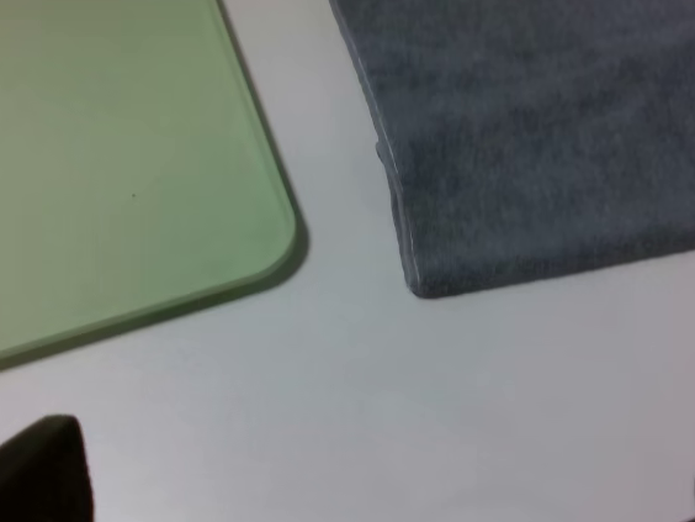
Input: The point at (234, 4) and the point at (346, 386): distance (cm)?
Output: 30.2 cm
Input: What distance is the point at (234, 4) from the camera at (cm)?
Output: 53.8 cm
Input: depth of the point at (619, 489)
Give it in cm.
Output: 35.0 cm
